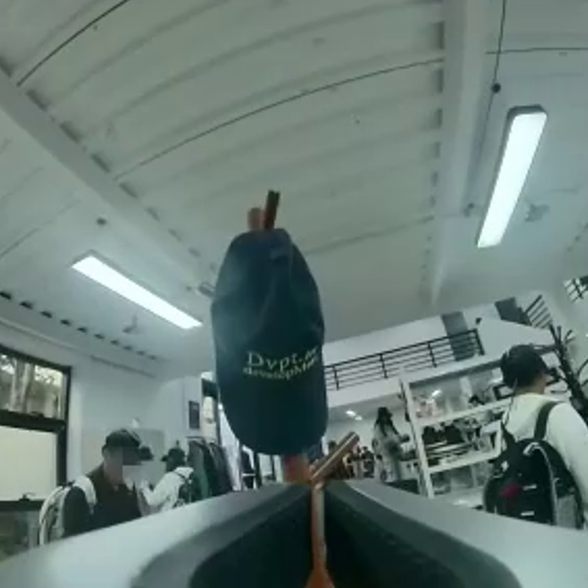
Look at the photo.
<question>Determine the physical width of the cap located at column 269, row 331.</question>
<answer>Approx. 10.8cm.</answer>
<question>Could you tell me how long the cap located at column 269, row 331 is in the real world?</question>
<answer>Approx. 24.2cm.</answer>
